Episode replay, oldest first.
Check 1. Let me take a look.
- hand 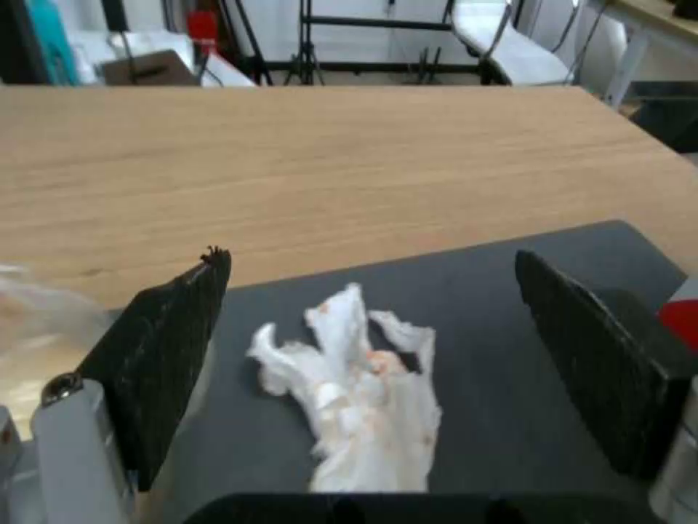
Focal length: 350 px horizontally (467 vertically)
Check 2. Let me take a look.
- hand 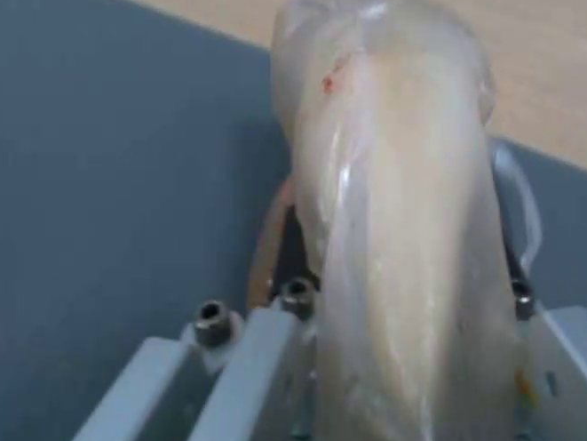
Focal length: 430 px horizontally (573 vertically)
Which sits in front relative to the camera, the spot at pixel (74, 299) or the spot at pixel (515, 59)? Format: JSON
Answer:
{"value": "spot at pixel (74, 299)"}
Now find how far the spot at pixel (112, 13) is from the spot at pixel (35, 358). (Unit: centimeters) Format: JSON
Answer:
{"value_cm": 12.1}
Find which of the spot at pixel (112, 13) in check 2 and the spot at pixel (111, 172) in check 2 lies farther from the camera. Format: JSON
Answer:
{"value": "spot at pixel (112, 13) in check 2"}
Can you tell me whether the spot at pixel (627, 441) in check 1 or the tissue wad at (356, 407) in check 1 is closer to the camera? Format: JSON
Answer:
{"value": "spot at pixel (627, 441) in check 1"}
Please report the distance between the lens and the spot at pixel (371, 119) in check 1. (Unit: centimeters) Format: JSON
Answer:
{"value_cm": 39.5}
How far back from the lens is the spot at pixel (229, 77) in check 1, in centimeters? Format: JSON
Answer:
{"value_cm": 141.9}
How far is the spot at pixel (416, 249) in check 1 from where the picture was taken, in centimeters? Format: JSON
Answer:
{"value_cm": 26.7}
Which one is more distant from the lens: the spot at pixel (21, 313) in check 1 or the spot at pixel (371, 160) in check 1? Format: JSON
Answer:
{"value": "spot at pixel (371, 160) in check 1"}
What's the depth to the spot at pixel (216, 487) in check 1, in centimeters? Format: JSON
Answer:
{"value_cm": 15.2}
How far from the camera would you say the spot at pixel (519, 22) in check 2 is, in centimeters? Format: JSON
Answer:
{"value_cm": 22.2}
